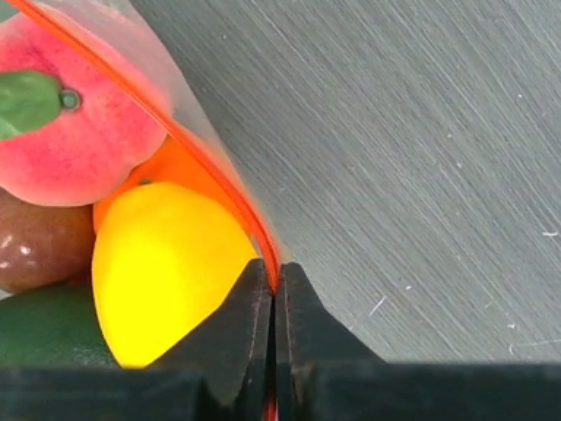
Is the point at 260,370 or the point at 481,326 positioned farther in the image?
the point at 481,326

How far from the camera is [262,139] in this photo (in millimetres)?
369

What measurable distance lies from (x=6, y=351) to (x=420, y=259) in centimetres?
26.7

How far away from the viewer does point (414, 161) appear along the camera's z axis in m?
0.388

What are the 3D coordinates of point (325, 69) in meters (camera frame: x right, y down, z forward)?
(0.029, -0.091, 0.369)

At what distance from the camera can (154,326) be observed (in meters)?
0.183

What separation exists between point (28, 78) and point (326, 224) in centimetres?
22.7

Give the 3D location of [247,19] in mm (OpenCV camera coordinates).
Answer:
(-21, -119, 356)

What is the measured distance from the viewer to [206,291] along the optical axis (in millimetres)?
184

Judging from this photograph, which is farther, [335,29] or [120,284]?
[335,29]

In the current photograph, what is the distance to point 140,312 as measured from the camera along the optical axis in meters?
0.185

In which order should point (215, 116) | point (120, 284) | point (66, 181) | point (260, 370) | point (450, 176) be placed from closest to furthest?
point (260, 370) → point (120, 284) → point (66, 181) → point (215, 116) → point (450, 176)

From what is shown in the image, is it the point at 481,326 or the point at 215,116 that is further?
the point at 481,326

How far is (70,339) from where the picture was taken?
237 mm

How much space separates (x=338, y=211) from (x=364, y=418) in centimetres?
35.4

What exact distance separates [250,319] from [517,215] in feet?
1.157

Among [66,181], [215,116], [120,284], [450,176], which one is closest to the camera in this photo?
[120,284]

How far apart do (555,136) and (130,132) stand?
315 mm

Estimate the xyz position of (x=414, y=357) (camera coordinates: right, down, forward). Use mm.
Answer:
(95, 105, 411)

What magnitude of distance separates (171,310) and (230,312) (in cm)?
8.3

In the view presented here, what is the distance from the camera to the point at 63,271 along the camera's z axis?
0.259 metres

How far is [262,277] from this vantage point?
0.417 feet

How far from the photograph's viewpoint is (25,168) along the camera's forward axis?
205 millimetres
